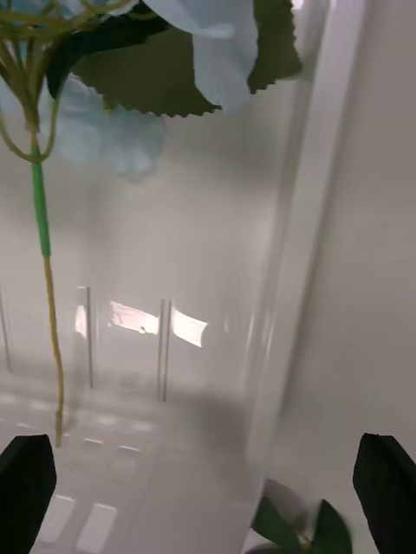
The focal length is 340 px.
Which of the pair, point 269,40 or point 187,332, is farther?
point 187,332

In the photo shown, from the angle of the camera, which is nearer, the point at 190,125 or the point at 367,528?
the point at 190,125

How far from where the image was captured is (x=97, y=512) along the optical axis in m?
0.192

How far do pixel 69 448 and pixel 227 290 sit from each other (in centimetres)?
15.3

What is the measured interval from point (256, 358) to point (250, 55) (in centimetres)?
15.0

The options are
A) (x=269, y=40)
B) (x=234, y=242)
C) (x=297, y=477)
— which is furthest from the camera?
(x=297, y=477)

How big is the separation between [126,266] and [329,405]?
0.157 metres

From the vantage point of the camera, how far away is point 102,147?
164 millimetres

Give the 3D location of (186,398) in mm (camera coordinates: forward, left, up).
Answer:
(220, 13, -79)

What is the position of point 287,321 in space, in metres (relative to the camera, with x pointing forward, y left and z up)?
(0.159, -0.038, -0.021)

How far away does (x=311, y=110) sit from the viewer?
0.128 m

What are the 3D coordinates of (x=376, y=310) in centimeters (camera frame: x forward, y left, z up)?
(19.3, -9.7, -1.9)

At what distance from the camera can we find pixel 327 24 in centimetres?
11.9

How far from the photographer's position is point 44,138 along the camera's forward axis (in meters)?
0.169

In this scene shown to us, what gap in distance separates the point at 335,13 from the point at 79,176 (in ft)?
0.443

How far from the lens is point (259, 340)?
19.5 centimetres

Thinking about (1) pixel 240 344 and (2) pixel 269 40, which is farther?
(1) pixel 240 344

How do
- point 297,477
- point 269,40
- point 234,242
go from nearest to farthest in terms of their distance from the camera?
point 269,40
point 234,242
point 297,477

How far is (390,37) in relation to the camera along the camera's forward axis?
150mm

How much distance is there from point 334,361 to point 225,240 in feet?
0.336

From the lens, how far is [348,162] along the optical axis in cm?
17.0

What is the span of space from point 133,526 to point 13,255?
0.560 feet

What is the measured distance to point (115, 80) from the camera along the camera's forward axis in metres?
0.151
